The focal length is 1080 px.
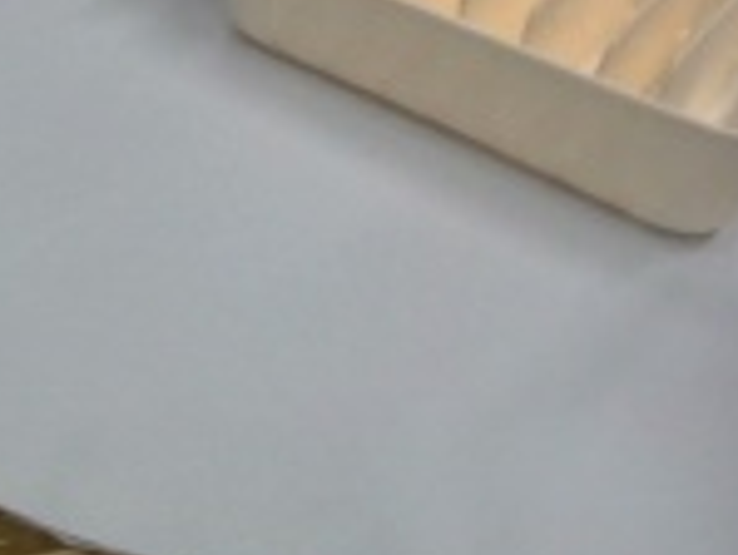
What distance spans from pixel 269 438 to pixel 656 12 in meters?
0.205

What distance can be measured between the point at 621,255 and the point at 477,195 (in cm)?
5.2

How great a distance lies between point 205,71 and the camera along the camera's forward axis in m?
0.415

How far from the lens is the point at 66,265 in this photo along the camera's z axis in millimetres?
319

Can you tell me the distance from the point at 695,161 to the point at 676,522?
12.3 centimetres

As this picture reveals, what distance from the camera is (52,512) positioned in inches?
10.00

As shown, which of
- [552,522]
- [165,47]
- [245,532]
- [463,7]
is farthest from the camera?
[165,47]

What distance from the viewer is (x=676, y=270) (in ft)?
1.220

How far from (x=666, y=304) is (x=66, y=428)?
0.194m

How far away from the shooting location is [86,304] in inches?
12.10

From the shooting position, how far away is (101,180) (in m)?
0.352

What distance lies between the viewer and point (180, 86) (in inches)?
15.90

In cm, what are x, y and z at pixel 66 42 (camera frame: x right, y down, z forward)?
(-12.1, -9.4, 41.5)

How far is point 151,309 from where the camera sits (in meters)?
0.311

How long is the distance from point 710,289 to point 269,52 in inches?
7.55

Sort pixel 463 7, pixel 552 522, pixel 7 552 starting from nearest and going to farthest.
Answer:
pixel 7 552, pixel 552 522, pixel 463 7

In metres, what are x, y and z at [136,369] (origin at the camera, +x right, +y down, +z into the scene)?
(-0.064, 0.025, 0.293)

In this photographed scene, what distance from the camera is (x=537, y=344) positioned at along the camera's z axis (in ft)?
1.090

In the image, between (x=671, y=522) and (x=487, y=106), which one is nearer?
(x=671, y=522)

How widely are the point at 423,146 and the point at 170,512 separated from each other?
0.618ft

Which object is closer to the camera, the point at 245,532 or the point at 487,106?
the point at 245,532

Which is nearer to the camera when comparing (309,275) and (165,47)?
(309,275)

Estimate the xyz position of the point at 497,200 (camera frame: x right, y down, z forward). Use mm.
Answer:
(44, -28, 384)
